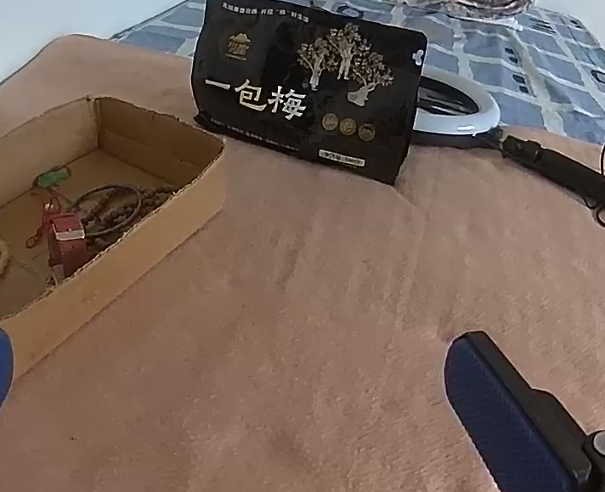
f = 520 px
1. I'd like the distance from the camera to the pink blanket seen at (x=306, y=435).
302 mm
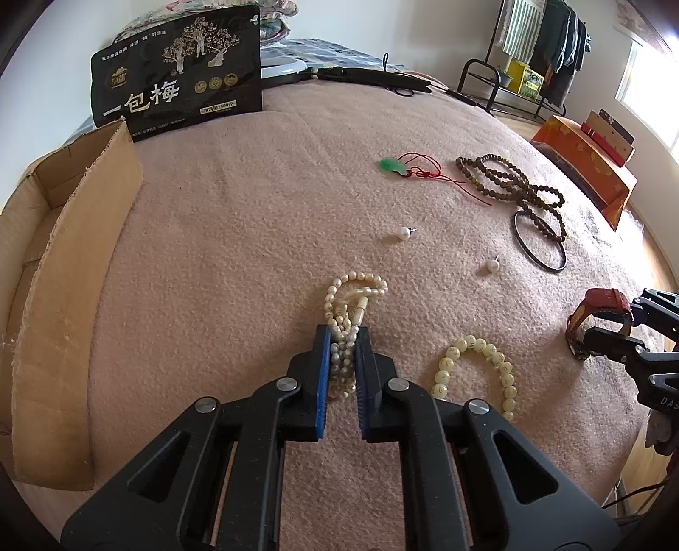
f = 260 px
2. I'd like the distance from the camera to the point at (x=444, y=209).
192 mm
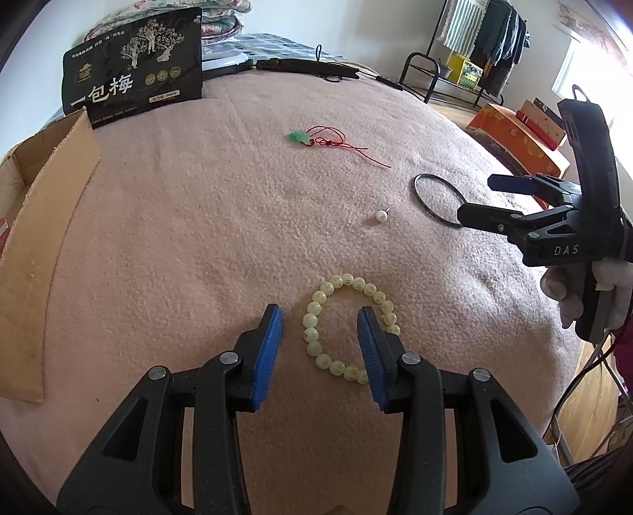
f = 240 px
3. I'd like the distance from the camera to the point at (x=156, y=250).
133 mm
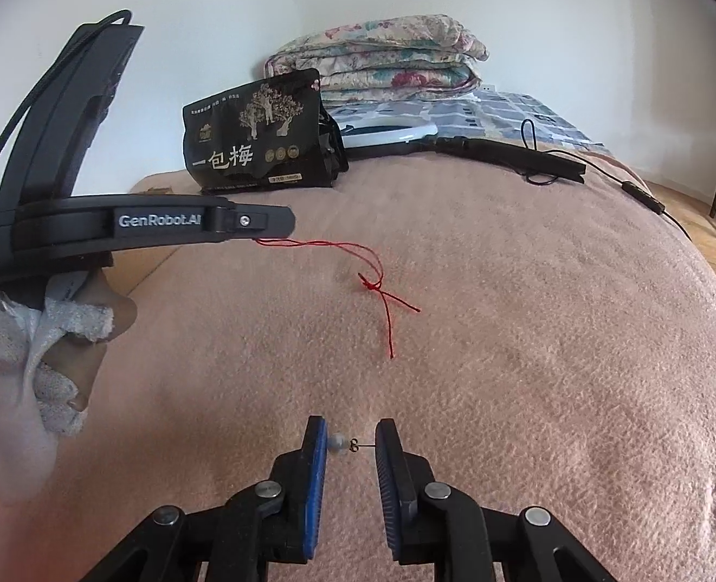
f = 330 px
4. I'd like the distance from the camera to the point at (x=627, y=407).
129 mm
